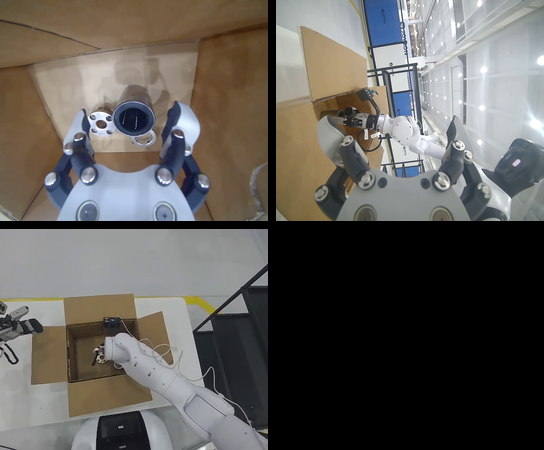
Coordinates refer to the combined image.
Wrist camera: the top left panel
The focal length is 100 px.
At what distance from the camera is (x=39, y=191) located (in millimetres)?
174

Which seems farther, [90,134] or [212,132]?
[90,134]

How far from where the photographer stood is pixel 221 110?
4.28 inches

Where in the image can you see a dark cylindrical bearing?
(134, 114)

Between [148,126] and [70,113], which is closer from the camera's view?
[148,126]

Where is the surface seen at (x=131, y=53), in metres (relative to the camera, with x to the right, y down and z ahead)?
(0.004, -0.081, 0.149)

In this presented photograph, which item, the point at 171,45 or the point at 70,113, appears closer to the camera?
the point at 171,45

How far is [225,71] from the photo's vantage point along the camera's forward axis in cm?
10.0

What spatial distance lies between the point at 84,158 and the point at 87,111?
14.3cm

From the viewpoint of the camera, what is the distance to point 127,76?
164 mm

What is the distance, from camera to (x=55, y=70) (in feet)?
0.556

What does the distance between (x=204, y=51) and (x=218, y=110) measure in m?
0.082

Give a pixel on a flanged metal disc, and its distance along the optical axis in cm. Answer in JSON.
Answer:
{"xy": [102, 124], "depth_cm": 19.1}

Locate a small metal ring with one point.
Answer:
[144, 138]

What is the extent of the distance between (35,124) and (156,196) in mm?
254

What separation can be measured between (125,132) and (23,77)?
0.713 ft

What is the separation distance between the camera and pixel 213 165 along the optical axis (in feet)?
0.400

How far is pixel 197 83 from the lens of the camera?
15.1cm

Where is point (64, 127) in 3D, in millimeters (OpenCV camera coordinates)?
(-145, 46, 224)

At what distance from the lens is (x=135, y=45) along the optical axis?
14.1 cm
